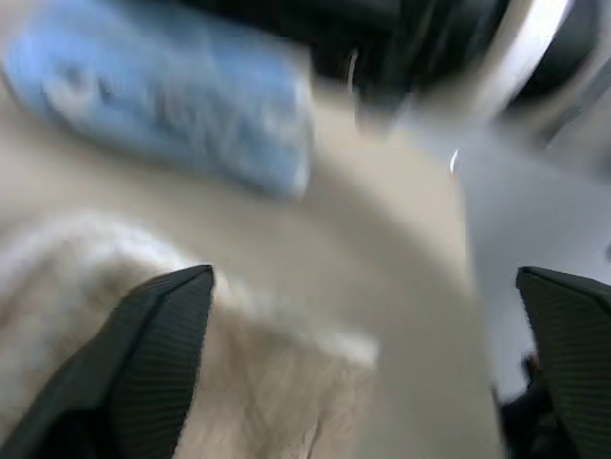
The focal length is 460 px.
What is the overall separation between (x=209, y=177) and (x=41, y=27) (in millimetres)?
101

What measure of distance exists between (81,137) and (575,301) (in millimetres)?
219

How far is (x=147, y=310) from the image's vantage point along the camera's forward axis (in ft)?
0.244

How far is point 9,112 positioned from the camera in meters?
0.210

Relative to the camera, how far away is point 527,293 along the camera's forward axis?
98mm

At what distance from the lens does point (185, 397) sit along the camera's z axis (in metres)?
0.085

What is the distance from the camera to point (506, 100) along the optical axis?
0.102 metres

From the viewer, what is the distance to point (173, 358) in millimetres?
79

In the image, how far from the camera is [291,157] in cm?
27.4

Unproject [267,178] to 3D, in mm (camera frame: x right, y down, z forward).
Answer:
(-22, -29, 267)

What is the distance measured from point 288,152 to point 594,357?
217 mm

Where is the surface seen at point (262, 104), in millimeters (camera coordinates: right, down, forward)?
(-24, -71, 261)

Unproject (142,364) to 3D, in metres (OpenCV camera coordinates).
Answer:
(-0.024, 0.020, 0.067)

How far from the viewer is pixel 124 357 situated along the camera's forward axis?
0.064 metres

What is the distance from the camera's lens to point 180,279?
91 millimetres

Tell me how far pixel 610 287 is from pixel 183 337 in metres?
0.078
